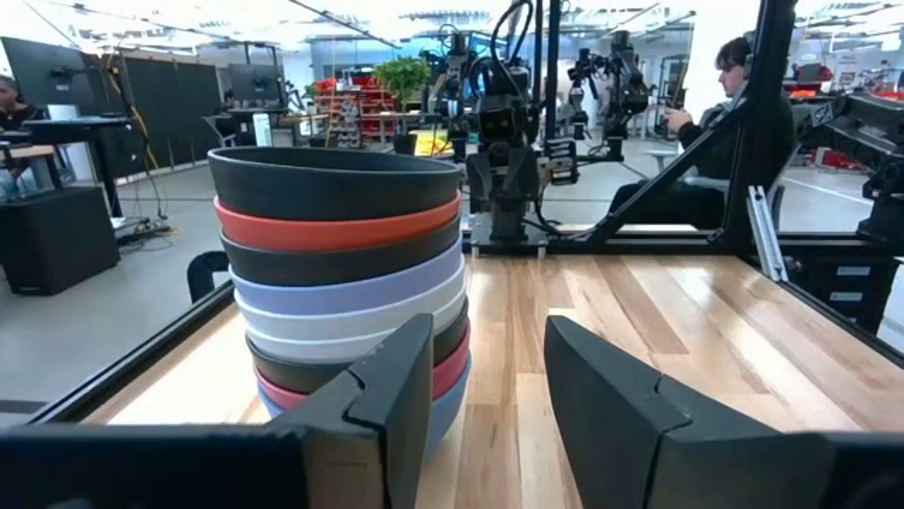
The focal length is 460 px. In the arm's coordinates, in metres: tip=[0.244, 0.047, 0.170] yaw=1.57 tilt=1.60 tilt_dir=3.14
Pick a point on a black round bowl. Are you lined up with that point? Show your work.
Black round bowl: at (280, 183)
Going straight down, the gripper lands: below the picture
Error right in the picture ≈ -0.094 m
Error up in the picture ≈ 0.121 m
Picture right, in the arm's axes = (cos(yaw), sin(yaw)) = (cos(1.57), sin(1.57)) = (0.001, 1.000)
Picture up, in the arm's axes = (-sin(yaw), cos(yaw)) = (-1.000, 0.001)
Move = error right × picture right + error up × picture up = -0.094 × (0.001, 1.000) + 0.121 × (-1.000, 0.001) = (-0.121, -0.094) m
New position = tip + move = (0.244, 0.047) + (-0.121, -0.094) = (0.123, -0.047) m
Distance to move = √((-0.121)² + (-0.094)²) = 0.153 m
Lined up (within 0.02 m)? 0.153 ≥ 0.02, so no
